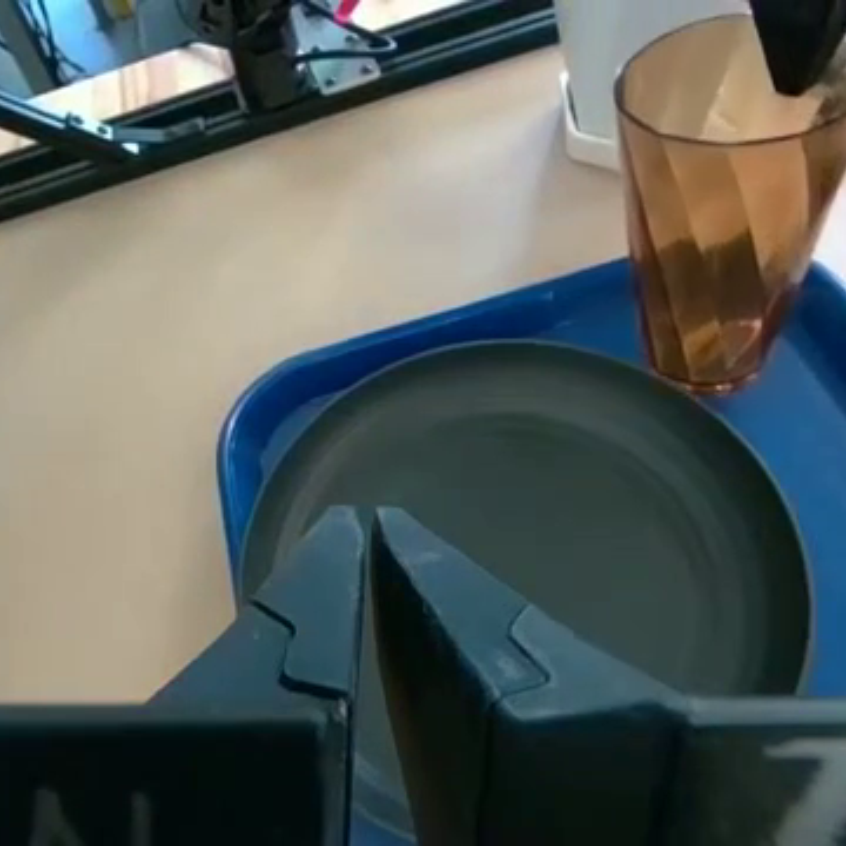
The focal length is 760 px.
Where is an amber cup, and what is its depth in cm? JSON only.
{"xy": [727, 200], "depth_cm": 29.6}
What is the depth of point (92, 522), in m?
0.468
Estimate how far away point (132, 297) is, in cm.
58.0
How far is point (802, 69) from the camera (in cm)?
28.5
